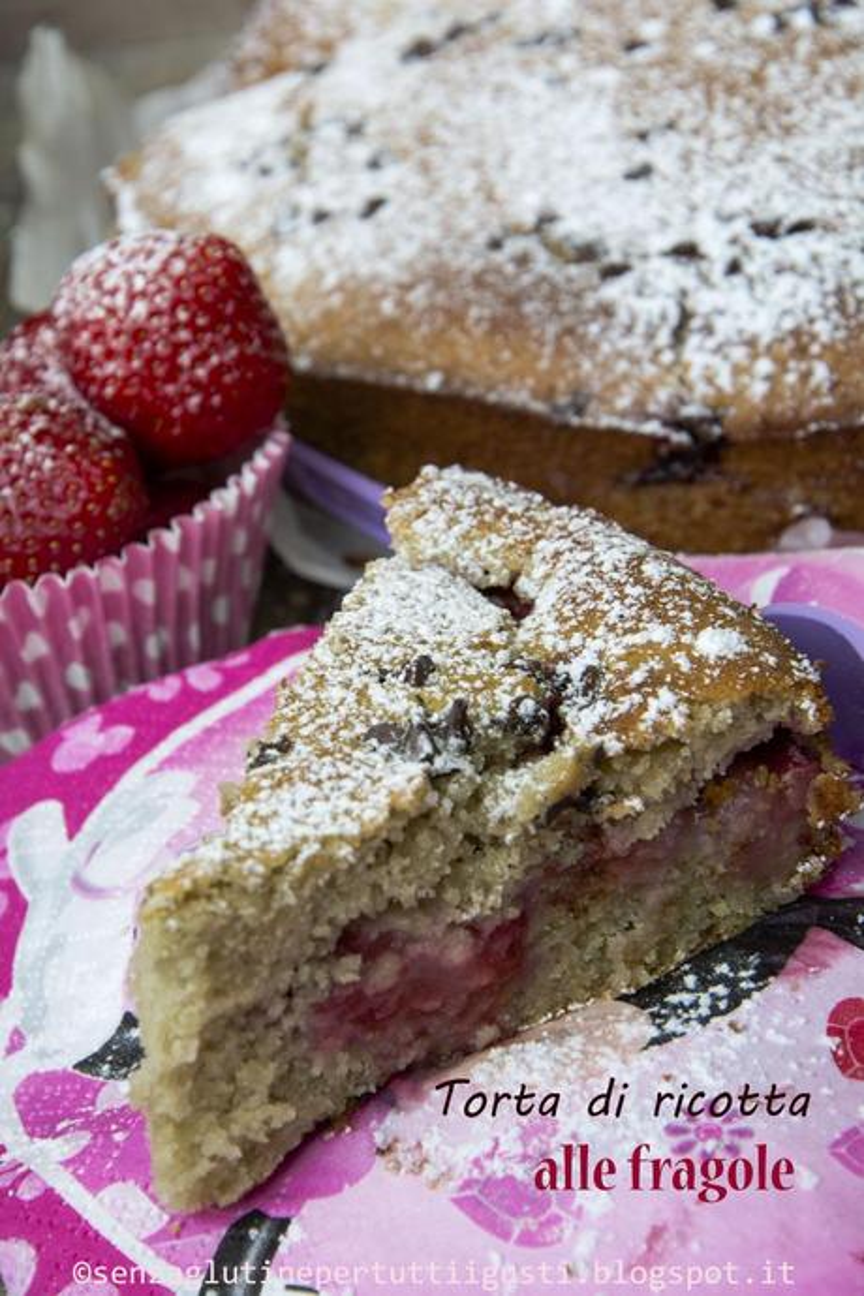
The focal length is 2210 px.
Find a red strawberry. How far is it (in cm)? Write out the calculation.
Position in the image: (173, 344)
Edge pixels: (89, 252), (256, 432)
Size in the image = √((256 - 89)² + (432 - 252)²) = 246 px
Real size ≈ 3.9 cm
Distance from the camera = focal length × real size / size in the image = 2210 × 3.9 / 246 = 35.0 cm
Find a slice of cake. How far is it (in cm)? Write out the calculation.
Position in the image: (472, 823)
Edge pixels: (139, 1099), (731, 603)
Size in the image = √((731 - 139)² + (1099 - 603)²) = 772 px
Real size ≈ 9.7 cm
Distance from the camera = focal length × real size / size in the image = 2210 × 9.7 / 772 = 27.8 cm
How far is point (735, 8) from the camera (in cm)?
39.8
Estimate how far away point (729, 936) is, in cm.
29.1
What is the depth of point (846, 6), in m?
0.394
